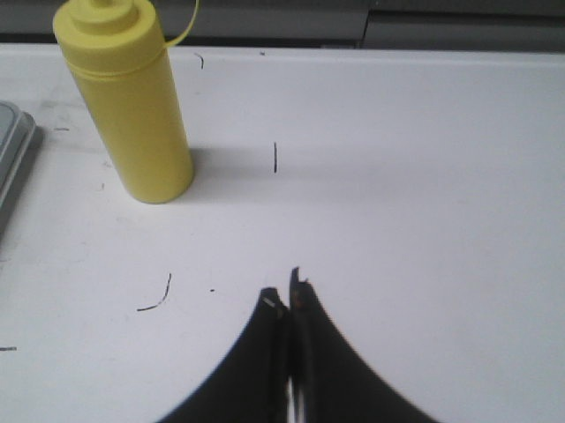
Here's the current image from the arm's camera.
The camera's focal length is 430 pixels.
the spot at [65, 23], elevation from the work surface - 16.3 centimetres
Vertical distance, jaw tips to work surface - 20.5 centimetres
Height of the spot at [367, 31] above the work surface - 1.8 centimetres
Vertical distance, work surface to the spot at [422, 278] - 0.0 centimetres
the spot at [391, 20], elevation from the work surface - 3.2 centimetres
